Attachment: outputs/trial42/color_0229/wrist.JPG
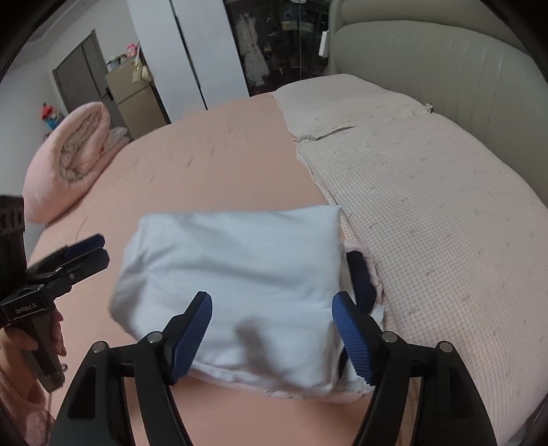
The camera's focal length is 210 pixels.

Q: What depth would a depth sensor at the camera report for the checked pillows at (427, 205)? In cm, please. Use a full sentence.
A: In this image, the depth of the checked pillows at (427, 205) is roughly 21.7 cm.
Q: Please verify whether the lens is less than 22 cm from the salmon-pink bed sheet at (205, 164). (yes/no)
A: no
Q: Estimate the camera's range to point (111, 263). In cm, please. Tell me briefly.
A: Along the camera's viewing axis, point (111, 263) is 35.1 cm out.
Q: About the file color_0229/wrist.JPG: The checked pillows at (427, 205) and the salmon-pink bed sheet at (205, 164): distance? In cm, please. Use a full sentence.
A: The actual distance between the checked pillows at (427, 205) and the salmon-pink bed sheet at (205, 164) is close to 49.0 cm.
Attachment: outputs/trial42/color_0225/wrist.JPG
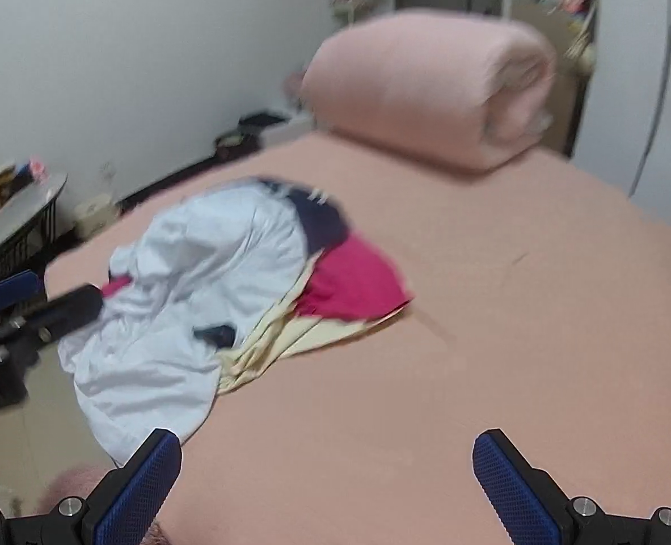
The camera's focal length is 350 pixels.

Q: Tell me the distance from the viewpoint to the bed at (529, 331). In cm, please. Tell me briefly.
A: The depth of the bed at (529, 331) is 41.2 cm.
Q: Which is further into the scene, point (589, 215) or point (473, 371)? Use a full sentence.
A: In this photo, of point (589, 215) and point (473, 371), the more distant one is point (589, 215).
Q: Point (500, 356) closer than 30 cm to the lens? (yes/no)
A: no
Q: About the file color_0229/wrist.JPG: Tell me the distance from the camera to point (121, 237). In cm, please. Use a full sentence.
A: By my estimate, point (121, 237) is 39.8 cm from the camera.
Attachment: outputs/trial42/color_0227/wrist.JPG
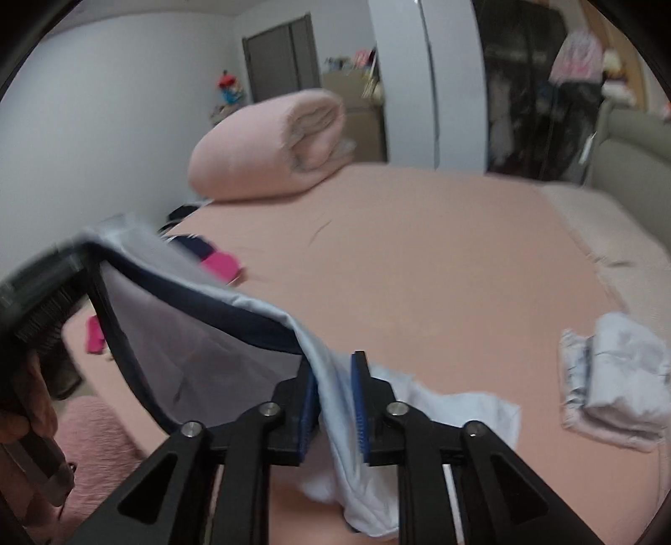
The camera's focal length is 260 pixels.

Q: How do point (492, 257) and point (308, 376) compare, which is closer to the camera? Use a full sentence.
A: Weighing point (492, 257) against point (308, 376) for camera distance, the nearer is point (308, 376).
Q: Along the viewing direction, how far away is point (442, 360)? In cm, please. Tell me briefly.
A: Along the camera's viewing axis, point (442, 360) is 31.7 cm out.
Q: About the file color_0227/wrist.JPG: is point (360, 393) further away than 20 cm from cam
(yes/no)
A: no
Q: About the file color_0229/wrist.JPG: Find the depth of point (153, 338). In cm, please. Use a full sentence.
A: The estimated depth of point (153, 338) from the camera is 6.6 cm.
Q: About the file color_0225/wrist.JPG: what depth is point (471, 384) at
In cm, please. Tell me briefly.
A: The picture puts point (471, 384) at a depth of 35.7 cm.
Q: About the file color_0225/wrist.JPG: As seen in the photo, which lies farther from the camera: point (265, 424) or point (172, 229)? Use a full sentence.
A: Of point (265, 424) and point (172, 229), the one sitting further away is point (172, 229).
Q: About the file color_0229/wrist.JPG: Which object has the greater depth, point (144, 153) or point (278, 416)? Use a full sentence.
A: Measured from the camera, the farther of point (144, 153) and point (278, 416) is point (144, 153).
